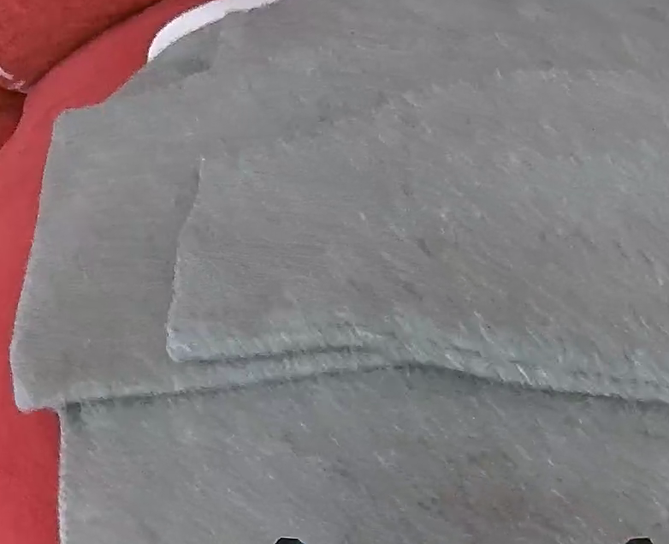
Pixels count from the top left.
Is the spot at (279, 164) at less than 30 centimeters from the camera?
yep
